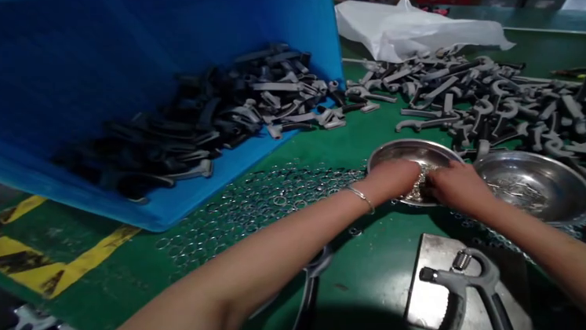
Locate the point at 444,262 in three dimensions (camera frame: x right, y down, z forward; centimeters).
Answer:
(21.5, 19.1, 31.5)

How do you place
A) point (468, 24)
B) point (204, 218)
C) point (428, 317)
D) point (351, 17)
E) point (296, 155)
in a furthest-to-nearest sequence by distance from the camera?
point (351, 17) → point (468, 24) → point (296, 155) → point (204, 218) → point (428, 317)

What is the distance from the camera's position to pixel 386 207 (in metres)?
0.419

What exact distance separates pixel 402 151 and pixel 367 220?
0.581 feet

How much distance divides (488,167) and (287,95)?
20.28 inches

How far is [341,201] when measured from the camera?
0.297 m

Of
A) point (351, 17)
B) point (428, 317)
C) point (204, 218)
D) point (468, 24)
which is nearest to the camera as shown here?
point (428, 317)

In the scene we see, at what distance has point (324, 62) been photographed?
2.094ft

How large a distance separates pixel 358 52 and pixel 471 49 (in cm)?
50.5

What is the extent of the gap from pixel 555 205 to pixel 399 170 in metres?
0.278

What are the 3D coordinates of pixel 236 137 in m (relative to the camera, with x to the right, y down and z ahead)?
(-0.121, -0.086, 0.636)

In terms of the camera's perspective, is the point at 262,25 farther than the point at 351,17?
No

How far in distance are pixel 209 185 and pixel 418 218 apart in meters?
0.414

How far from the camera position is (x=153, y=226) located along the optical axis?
1.594ft

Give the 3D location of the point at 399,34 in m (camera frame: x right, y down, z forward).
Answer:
(0.311, -0.528, 0.651)

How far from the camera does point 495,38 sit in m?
0.654

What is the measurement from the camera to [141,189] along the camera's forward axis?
22.14 inches

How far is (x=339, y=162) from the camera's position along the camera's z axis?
1.777 feet

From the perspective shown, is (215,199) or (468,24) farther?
(468,24)

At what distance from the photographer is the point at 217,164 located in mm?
598

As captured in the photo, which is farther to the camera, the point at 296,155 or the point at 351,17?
the point at 351,17

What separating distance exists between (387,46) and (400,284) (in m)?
0.842

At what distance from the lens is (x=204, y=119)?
0.581 metres
